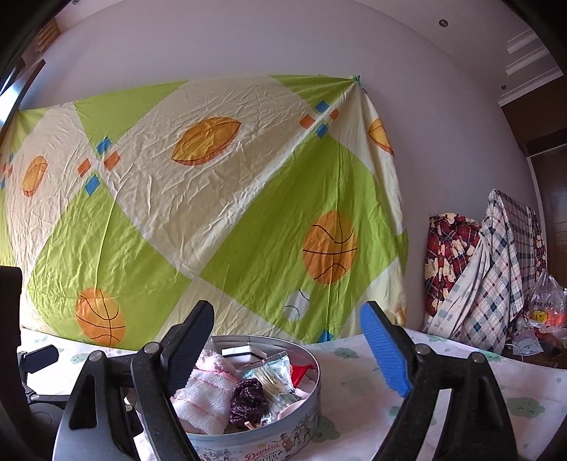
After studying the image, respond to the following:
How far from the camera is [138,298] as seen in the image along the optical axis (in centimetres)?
36.6

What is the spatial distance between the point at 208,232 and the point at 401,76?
3.133ft

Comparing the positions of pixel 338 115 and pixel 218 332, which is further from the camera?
pixel 338 115

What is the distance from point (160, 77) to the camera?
0.387 metres

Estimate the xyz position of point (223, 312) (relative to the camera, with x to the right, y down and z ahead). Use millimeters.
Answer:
(-133, 147, 437)

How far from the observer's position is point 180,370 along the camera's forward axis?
0.067m

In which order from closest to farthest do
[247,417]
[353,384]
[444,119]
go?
1. [247,417]
2. [353,384]
3. [444,119]

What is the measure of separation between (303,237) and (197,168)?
0.900ft

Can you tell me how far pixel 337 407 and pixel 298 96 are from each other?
66.9 centimetres

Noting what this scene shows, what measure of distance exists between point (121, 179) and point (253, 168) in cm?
30.0

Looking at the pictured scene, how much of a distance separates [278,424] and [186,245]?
35.6 cm

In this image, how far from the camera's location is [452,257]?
0.517 metres

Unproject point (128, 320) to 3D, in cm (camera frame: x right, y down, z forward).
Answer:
(-34.3, 16.6, 36.1)

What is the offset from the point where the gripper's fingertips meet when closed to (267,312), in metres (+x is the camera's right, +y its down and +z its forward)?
(-0.041, 0.112, 0.327)

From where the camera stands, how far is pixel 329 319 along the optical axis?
1.585 ft

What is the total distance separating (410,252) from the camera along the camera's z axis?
0.566 m

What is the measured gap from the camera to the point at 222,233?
16.25 inches

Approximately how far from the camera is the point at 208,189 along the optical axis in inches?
16.31

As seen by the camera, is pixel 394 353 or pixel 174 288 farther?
pixel 174 288

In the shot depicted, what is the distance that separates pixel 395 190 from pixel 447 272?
0.294 m

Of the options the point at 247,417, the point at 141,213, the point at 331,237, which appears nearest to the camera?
the point at 247,417

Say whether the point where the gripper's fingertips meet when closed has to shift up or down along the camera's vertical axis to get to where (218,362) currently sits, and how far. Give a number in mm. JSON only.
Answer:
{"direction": "down", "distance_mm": 127}

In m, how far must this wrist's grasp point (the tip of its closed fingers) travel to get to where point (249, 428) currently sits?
0.169

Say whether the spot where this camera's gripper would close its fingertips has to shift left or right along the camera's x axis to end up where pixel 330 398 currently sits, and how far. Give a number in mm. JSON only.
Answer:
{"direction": "right", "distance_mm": 64}

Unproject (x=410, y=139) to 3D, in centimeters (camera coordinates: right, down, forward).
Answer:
(42.6, -35.7, 59.5)

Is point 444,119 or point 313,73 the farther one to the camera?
point 444,119

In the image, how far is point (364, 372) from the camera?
1.019 ft
